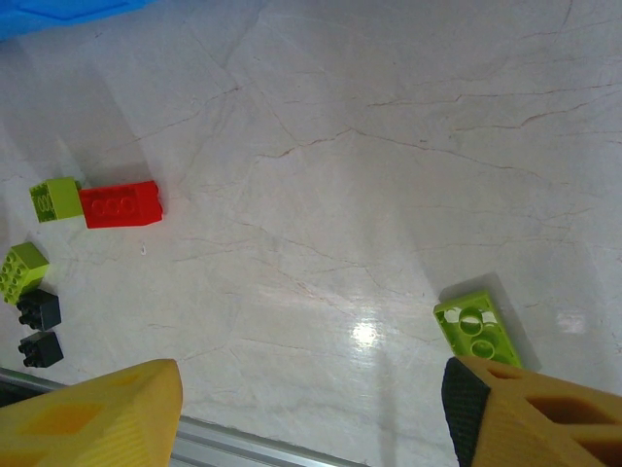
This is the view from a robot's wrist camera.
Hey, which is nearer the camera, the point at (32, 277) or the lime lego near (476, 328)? The lime lego near (476, 328) is nearer.
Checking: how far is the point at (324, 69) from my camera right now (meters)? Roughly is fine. Estimated at 0.23 m.
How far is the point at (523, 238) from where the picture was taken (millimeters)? Approximately 207 mm.
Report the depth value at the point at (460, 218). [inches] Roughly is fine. The depth is 9 in.
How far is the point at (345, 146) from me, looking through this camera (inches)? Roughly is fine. Depth: 9 in.
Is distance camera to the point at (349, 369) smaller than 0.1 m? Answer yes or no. No.
